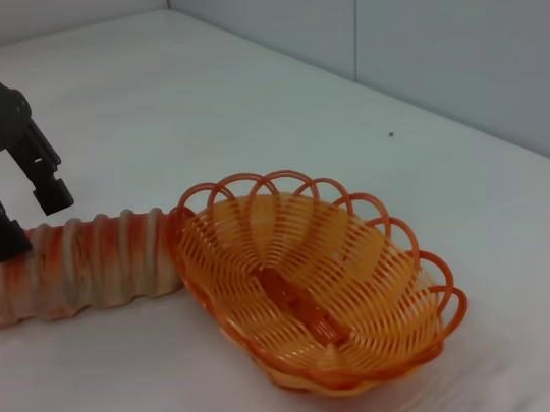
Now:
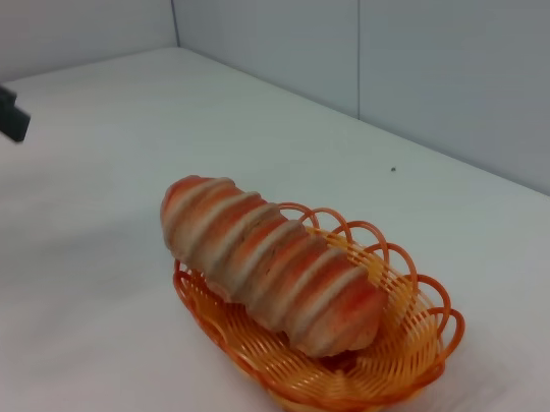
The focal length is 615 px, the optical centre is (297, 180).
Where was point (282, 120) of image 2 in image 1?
[276, 85]
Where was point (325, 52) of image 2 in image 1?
[320, 12]
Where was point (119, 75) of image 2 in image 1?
[108, 40]
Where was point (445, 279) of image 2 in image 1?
[444, 249]
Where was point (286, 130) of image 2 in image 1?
[280, 95]
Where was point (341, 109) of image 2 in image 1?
[337, 72]
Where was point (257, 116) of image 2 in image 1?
[250, 81]
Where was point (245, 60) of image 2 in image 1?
[238, 22]
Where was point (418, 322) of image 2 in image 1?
[417, 300]
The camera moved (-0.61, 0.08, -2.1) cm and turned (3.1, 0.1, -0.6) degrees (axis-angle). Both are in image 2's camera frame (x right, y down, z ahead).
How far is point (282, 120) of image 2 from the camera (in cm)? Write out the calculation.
Match in image 1: (276, 85)
Lens distortion: small
Corrected for the turn = (276, 85) rotated by (-3.1, -0.1, 0.6) degrees = (276, 119)
Disparity in x = 276 − 282 = -6 px, too small to triangulate
Depth by eye ≈ 69.2 cm
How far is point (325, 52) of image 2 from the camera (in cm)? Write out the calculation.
Match in image 1: (320, 12)
Lens distortion: small
Corrected for the turn = (320, 12) rotated by (-3.1, -0.1, 0.6) degrees = (320, 48)
Disparity in x = 320 − 325 = -5 px, too small to triangulate
Depth by eye ≈ 70.0 cm
